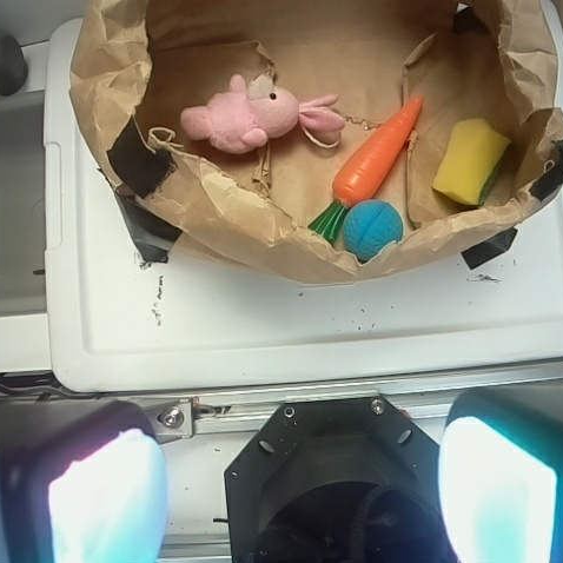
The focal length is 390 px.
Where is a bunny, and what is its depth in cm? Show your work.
Pixel: (239, 118)
Endpoints: (253, 80), (266, 141)
Apparent span = √((266 − 253)² + (141 − 80)²) = 62 px
Real span ≈ 3.7 cm
Distance from the camera = focal length × real span / apparent span = 390 × 3.7 / 62 = 23.3 cm
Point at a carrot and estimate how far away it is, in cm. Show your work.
Pixel: (359, 177)
Endpoints: (354, 153), (386, 177)
Apparent span = √((386 − 354)² + (177 − 153)²) = 40 px
Real span ≈ 2.7 cm
Distance from the camera = focal length × real span / apparent span = 390 × 2.7 / 40 = 26.3 cm
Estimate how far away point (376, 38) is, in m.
0.275
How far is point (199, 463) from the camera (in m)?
0.262
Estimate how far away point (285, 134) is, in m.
0.274
